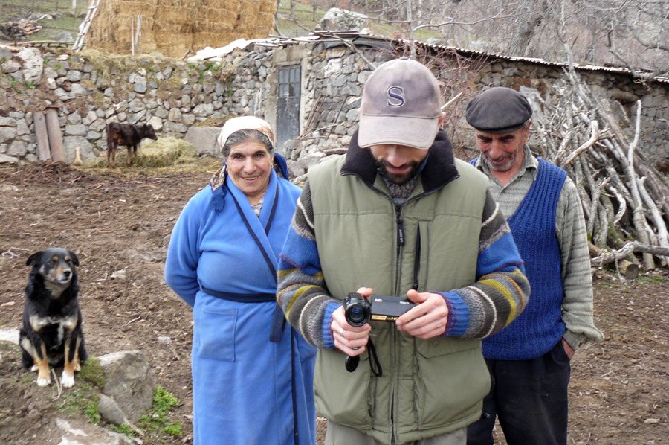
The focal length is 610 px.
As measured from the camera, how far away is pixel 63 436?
3.09 metres

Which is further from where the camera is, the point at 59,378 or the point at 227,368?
the point at 59,378

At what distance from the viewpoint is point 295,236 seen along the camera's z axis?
1.85 meters

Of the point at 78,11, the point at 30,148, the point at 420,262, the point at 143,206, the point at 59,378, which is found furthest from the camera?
the point at 78,11

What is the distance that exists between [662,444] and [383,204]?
9.92ft

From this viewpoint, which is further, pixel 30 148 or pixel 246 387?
pixel 30 148

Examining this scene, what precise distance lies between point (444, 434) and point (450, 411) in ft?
0.27

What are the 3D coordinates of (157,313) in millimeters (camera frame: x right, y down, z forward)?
(-1607, 829, 5523)

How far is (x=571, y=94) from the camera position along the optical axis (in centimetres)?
962

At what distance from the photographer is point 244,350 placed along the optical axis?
262 cm

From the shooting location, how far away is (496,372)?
2.46 metres

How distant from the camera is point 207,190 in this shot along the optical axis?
2742 mm

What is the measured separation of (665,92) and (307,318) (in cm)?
1264

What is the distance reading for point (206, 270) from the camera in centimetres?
264

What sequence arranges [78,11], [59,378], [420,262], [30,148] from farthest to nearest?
[78,11], [30,148], [59,378], [420,262]

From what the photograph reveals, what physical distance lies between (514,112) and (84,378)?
2808 millimetres

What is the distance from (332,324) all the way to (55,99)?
1319 centimetres

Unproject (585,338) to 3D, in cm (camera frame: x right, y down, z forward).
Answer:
(101, 47, 244)

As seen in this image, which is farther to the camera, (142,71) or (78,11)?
(78,11)

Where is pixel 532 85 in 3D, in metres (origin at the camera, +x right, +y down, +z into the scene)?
(3.61, -2.50, 11.06)

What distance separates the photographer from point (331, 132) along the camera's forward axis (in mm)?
10625

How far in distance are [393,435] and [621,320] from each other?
4878mm

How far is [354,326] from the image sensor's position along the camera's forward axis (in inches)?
62.6
